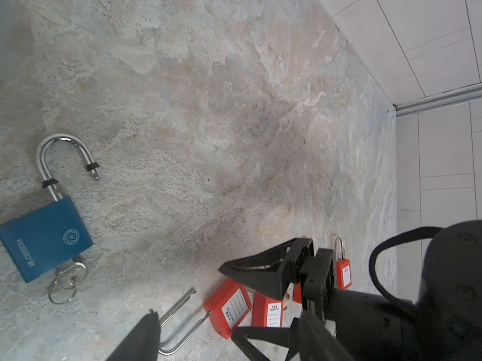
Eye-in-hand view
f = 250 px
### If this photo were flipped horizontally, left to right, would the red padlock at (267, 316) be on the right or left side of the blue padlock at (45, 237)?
left

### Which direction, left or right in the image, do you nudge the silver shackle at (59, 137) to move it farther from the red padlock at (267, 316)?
left

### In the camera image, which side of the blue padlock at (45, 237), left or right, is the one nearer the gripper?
right

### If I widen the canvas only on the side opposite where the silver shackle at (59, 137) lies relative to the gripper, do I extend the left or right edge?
right

